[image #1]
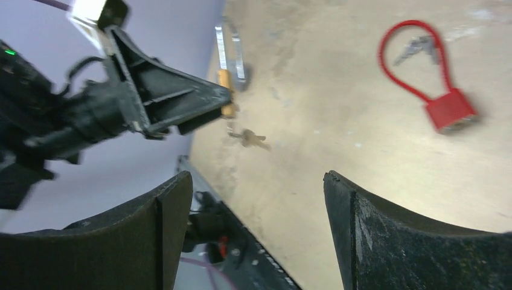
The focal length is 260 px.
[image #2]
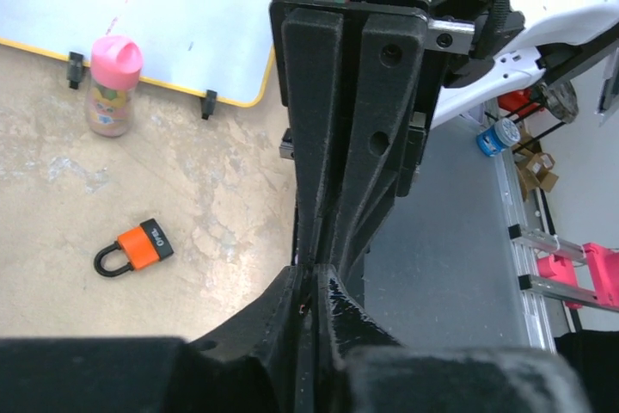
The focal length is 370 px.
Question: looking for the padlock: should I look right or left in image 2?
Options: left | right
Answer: left

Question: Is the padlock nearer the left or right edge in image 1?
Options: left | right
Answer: right

